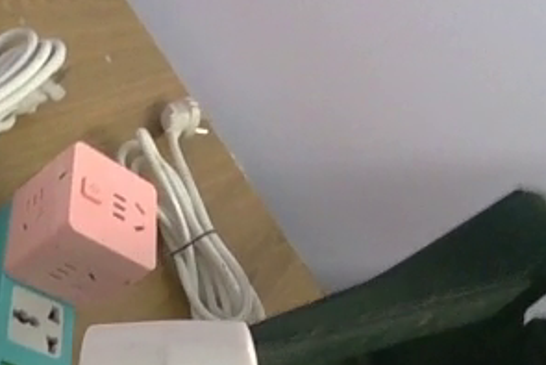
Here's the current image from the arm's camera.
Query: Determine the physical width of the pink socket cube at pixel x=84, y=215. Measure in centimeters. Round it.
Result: roughly 9 cm
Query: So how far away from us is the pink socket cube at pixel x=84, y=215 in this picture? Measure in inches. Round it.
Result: Somewhere near 14 in.
